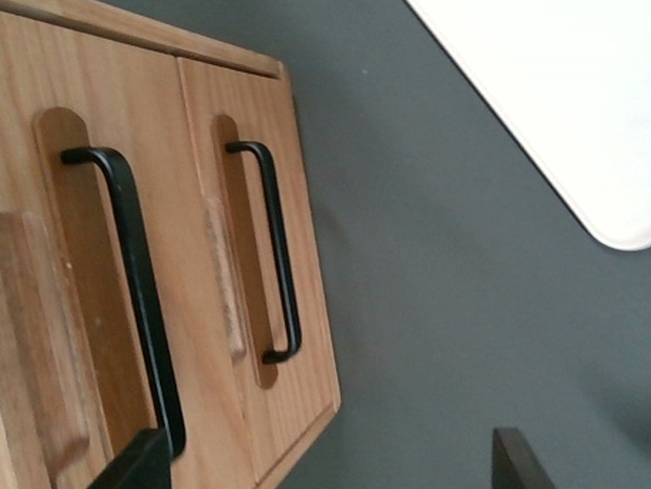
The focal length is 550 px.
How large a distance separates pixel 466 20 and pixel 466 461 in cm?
40.2

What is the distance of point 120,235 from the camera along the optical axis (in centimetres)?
26.8

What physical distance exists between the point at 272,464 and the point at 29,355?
23.3cm

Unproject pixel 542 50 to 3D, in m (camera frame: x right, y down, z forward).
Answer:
(0.173, -0.155, 0.429)

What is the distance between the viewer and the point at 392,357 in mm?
532

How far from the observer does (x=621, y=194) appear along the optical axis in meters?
0.423

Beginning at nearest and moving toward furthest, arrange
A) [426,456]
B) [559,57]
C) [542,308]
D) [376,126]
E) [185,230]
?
[185,230] < [559,57] < [542,308] < [376,126] < [426,456]

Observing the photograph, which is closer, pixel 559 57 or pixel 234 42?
pixel 559 57

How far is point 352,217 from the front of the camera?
52.2cm

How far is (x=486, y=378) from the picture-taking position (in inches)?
19.58

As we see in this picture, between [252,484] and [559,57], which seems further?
[559,57]

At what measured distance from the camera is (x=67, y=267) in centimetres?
27.2

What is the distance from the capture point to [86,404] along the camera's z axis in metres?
0.272

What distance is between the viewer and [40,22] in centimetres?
27.7

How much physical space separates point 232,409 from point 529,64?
350 mm

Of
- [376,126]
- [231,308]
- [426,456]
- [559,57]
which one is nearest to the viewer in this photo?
[231,308]

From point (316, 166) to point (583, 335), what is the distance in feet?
0.934

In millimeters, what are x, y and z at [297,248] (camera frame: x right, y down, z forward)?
(-25, 4, 503)

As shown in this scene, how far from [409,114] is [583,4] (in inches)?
6.31

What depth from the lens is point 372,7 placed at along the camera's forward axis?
479 mm

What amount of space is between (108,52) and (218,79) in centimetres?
10.7

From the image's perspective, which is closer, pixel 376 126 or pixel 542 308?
pixel 542 308

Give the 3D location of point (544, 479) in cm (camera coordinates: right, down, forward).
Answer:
(4.5, 4.8, 10.9)
